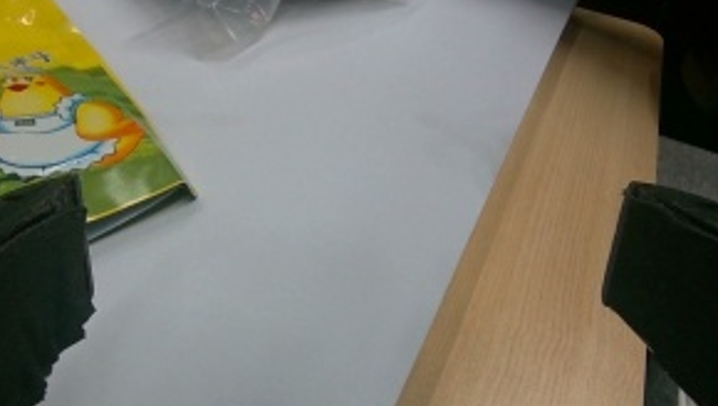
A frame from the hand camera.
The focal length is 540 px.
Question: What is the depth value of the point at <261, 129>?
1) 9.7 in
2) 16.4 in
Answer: 1

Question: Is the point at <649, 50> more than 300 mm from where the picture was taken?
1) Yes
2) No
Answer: 1

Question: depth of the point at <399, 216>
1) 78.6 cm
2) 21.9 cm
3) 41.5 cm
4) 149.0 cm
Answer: 2

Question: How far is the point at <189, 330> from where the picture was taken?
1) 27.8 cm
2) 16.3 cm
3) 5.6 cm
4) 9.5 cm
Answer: 2

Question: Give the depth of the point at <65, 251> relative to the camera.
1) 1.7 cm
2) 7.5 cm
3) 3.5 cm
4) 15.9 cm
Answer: 2

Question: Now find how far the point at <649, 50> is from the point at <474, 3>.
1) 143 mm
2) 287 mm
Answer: 1

